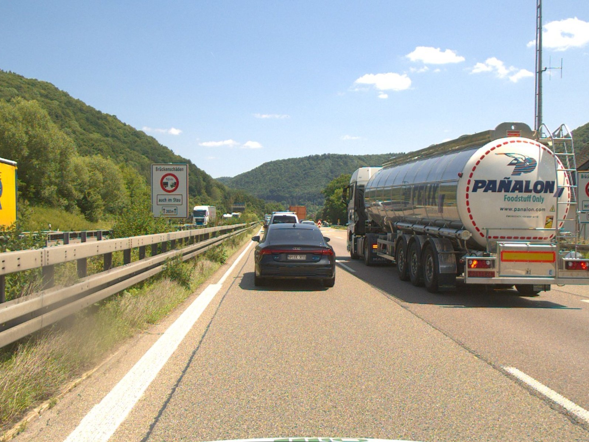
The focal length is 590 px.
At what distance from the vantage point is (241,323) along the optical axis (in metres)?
8.81

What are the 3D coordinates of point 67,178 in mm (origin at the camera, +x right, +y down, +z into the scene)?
(-27575, -4903, 71838)

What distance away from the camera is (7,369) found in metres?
4.97

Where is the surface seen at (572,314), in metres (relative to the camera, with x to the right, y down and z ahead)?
(4.74, 1.52, 10.16)

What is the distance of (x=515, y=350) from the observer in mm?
7213

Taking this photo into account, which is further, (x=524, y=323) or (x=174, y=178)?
(x=174, y=178)

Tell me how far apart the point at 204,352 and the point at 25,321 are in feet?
6.91

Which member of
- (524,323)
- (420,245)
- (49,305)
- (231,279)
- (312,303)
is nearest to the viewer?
(49,305)

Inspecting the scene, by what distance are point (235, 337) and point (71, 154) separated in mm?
69930

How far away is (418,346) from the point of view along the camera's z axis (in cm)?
733

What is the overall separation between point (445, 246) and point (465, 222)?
4.07 ft

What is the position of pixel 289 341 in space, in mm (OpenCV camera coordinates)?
(-65, 1444, 7469)

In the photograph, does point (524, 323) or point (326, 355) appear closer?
point (326, 355)

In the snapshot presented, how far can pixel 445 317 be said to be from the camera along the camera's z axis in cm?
972

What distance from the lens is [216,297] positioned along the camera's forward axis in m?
11.8

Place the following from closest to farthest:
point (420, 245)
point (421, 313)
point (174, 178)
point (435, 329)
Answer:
point (435, 329)
point (421, 313)
point (420, 245)
point (174, 178)

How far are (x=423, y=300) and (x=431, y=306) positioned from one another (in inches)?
35.4

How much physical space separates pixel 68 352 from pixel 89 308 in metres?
2.37

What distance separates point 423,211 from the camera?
1450 cm

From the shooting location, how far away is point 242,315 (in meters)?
9.45

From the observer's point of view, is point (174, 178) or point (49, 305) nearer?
point (49, 305)

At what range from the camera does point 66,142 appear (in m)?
70.7

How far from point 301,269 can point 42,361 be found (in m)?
7.70
